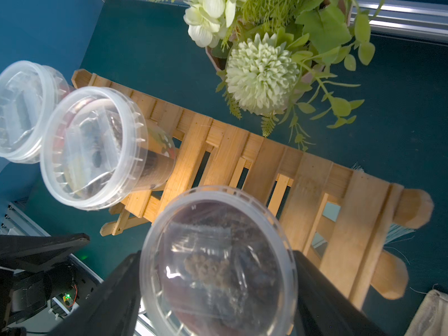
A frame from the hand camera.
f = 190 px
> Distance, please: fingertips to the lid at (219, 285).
16 mm
